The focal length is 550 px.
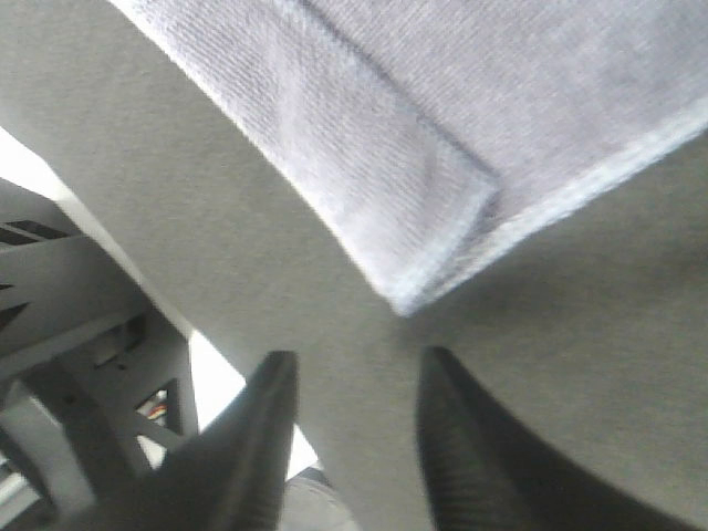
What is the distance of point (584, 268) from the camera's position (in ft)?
0.41

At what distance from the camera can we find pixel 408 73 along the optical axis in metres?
0.13

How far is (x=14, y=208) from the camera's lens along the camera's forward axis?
44.7 centimetres

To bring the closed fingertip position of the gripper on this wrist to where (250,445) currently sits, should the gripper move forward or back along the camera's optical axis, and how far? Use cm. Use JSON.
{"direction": "back", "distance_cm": 4.0}

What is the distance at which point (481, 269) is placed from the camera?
13.7cm

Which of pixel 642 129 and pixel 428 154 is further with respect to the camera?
pixel 428 154

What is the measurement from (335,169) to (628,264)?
0.239 ft

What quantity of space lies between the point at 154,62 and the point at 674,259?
0.14m

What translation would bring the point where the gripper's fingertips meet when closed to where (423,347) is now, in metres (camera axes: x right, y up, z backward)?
(0.019, 0.003, -0.035)

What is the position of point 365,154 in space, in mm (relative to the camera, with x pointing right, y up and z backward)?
(3, 23, -139)

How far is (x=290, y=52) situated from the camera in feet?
0.45

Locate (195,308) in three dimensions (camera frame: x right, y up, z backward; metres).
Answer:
(-0.055, -0.022, -0.193)

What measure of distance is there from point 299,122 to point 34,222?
392mm

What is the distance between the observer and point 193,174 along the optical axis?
0.17 meters

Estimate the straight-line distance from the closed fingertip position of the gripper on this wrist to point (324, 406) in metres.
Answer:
0.07

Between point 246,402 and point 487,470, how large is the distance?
0.04 metres

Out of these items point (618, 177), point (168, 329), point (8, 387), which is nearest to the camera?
point (618, 177)

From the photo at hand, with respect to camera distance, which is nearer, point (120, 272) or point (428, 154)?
point (428, 154)

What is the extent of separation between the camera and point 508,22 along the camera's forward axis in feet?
0.37

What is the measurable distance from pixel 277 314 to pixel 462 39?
0.10m

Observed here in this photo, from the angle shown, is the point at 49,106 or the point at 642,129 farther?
the point at 49,106

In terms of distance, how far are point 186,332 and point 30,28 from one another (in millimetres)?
351

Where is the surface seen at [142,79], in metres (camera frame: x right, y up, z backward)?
(-0.062, 0.049, -0.162)

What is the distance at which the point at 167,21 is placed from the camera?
14.9 centimetres

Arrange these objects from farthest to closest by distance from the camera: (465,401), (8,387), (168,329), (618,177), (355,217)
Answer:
1. (168,329)
2. (8,387)
3. (355,217)
4. (618,177)
5. (465,401)

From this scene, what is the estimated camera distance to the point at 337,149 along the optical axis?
14.2cm

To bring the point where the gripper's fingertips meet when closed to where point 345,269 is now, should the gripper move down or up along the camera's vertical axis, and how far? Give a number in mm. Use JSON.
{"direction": "up", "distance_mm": 25}
